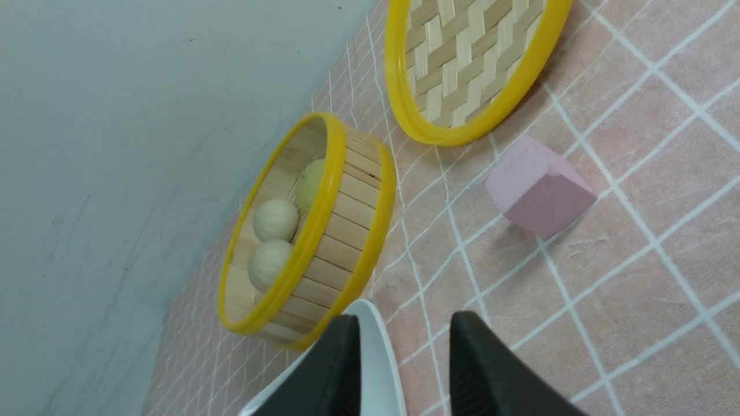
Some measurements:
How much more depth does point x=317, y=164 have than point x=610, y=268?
about 250 mm
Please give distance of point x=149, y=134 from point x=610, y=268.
about 682 mm
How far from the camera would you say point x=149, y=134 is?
about 747 mm
